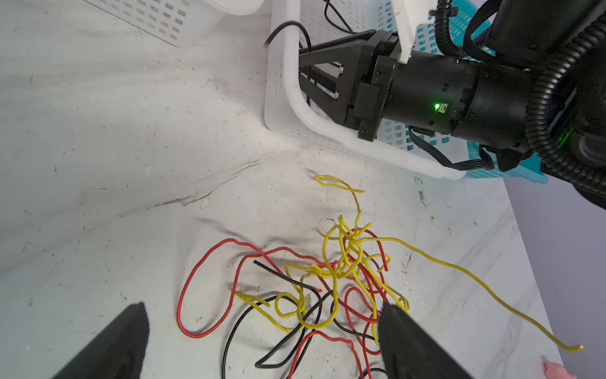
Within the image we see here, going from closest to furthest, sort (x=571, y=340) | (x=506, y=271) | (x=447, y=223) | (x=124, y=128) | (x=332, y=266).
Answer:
(x=124, y=128) → (x=332, y=266) → (x=447, y=223) → (x=506, y=271) → (x=571, y=340)

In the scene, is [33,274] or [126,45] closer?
[33,274]

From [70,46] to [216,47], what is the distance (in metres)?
0.140

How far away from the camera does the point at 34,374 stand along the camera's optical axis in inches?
6.31

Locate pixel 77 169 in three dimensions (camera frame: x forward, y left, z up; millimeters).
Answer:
(194, 172, 14)

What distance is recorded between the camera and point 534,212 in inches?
28.33

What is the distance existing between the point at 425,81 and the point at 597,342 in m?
0.707

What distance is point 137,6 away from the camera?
0.213 meters

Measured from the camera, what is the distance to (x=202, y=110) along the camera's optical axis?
10.66 inches

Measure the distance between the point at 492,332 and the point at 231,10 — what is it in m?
0.559

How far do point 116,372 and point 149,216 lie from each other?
0.542ft

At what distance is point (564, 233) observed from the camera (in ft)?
2.240

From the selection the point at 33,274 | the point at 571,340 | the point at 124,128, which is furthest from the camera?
the point at 571,340

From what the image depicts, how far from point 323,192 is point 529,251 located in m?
0.619

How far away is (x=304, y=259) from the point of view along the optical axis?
1.006 feet

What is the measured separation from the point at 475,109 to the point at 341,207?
178 millimetres

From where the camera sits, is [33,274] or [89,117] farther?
[89,117]

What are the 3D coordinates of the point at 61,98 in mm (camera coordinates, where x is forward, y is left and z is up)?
(196, 192, 67)

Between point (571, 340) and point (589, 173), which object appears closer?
point (589, 173)

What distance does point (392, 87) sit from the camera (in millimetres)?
229

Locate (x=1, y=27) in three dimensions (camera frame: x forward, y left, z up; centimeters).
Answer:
(17.9, 23.3, 11.6)

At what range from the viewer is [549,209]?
703 mm

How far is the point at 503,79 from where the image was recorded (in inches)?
8.42
